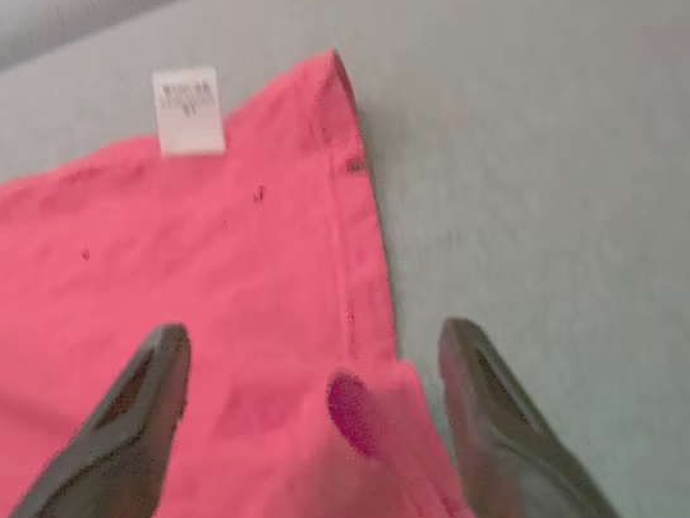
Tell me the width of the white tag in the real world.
0.025 m.
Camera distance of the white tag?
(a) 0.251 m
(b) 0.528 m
(a)
